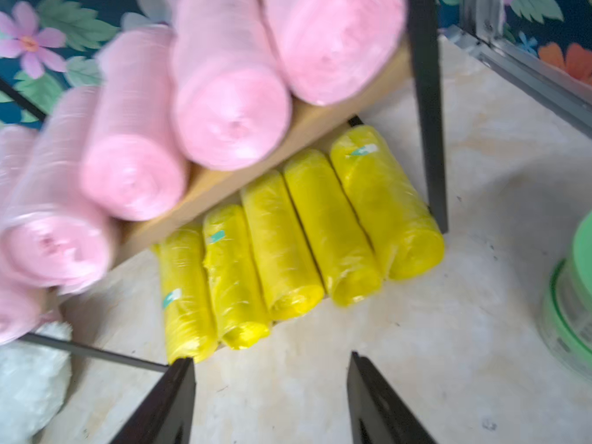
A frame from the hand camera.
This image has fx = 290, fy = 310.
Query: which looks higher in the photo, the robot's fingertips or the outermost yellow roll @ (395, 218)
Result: the outermost yellow roll @ (395, 218)
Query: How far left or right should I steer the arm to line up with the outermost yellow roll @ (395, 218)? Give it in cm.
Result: right by 9.1cm
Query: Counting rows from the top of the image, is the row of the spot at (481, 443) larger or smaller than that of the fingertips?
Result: larger
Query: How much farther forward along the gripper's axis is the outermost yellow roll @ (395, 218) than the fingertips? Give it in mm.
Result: 126mm
